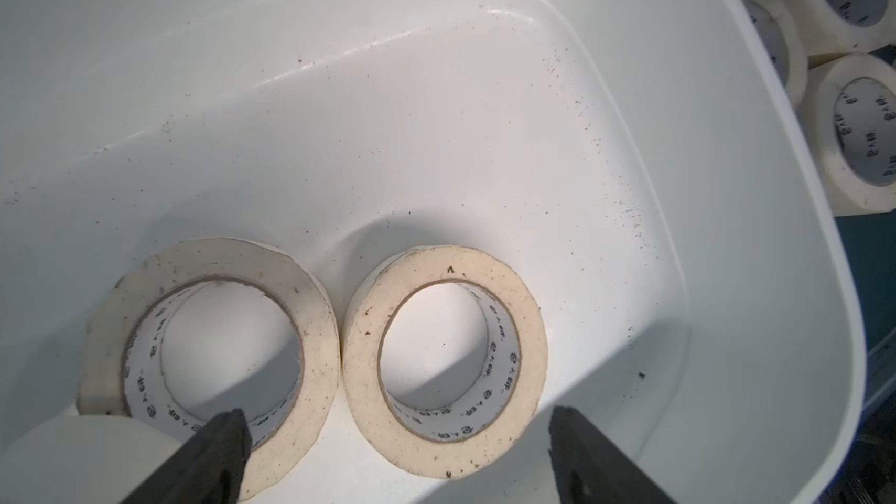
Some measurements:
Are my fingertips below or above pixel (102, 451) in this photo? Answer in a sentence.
The fingertips appear above pixel (102, 451) in the photo.
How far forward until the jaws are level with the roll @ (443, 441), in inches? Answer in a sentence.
Moving straight along its axis, the tool tip reaches the level of the roll @ (443, 441) after 2 inches.
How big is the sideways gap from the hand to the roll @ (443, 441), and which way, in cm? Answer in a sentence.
The left/right gap between the gripper fingers and the roll @ (443, 441) measures 2 centimetres to the right.
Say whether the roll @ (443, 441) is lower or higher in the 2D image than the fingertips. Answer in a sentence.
In the 2D image, the roll @ (443, 441) appears lower than the fingertips.
